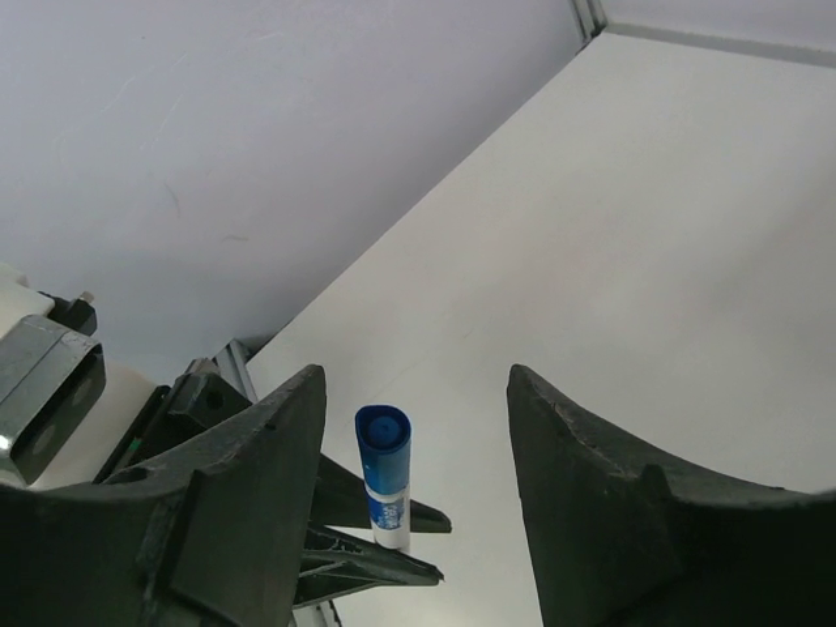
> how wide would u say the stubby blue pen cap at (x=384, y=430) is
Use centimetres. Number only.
1.4
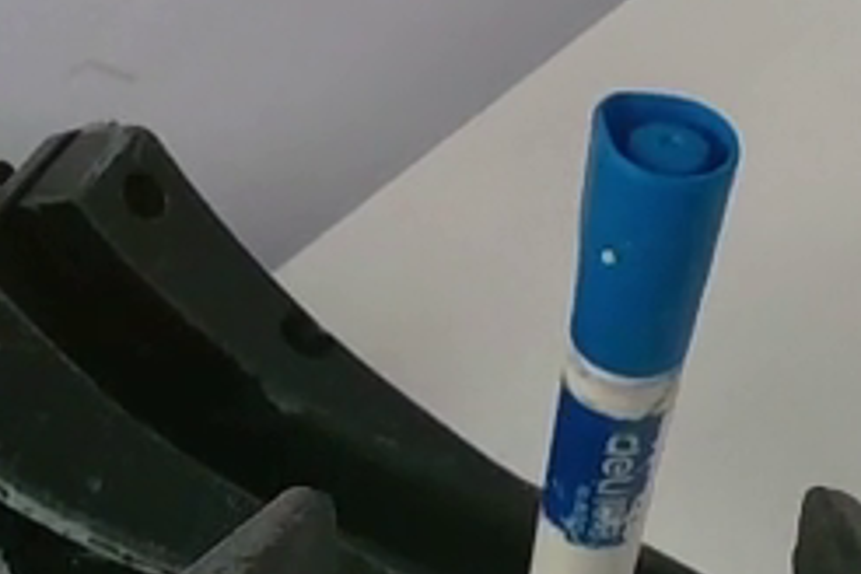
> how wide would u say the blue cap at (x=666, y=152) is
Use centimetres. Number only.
1.5
